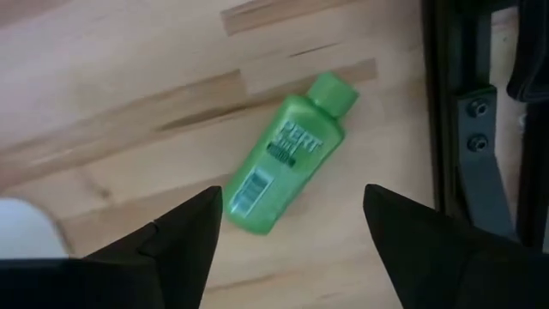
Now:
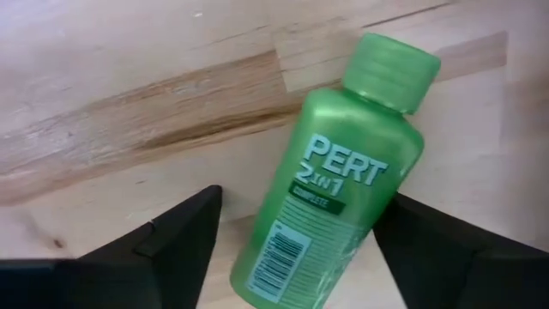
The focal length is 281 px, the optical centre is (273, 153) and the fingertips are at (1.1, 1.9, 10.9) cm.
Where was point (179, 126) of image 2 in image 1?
[181, 116]
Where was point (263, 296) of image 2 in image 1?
[238, 211]
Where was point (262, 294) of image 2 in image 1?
[238, 210]
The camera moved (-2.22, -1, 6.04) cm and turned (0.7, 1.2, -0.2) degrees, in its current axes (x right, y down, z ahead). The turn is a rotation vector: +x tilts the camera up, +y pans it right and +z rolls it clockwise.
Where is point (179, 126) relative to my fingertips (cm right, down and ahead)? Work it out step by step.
Match in image 1: (181, 116)
Lens distortion: small
Corrected for the turn = (181, 116) rotated by (-0.7, -1.2, 0.2) degrees = (175, 119)
Disparity in y = 119 - 126 = -7 px, too small to triangulate
Depth ~ 9.6 cm
Right of the camera = (x - centre x) * depth / focal length = (179 - 273) * 9.6 / 281 = -3.2 cm
Down from the camera = (y - centre y) * depth / focal length = (126 - 153) * 9.6 / 281 = -0.9 cm
Offset = (right, down, depth) - fingertips = (-3.2, -0.9, 9.6) - (1.1, 1.9, 10.9) = (-4.3, -2.8, -1.3) cm
Between the fingers? no
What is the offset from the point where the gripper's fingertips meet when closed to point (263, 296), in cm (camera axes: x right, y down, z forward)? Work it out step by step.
Match in image 1: (238, 211)
Lens distortion: small
Corrected for the turn = (238, 211) rotated by (-0.7, -1.2, 0.2) degrees = (232, 215)
Disparity in y = 215 - 296 = -81 px
Pixels from centre = 215 - 153 = 62 px
Depth = (focal length * move down - pixels from centre * move ahead) / disparity = (281 * (-1) - 62 * 6.04) / (-81) = (-281 - 374.48) / (-81) = -655.48 / (-81) = 8.1 cm
Right of the camera = (x - centre x) * depth / focal length = (263 - 273) * 8.1 / 281 = -0.3 cm
Down from the camera = (y - centre y) * depth / focal length = (296 - 153) * 8.1 / 281 = 4.1 cm
Offset = (right, down, depth) - fingertips = (-0.3, 4.1, 8.1) - (1.1, 1.9, 10.9) = (-1.4, 2.2, -2.8) cm
Between the fingers? maybe
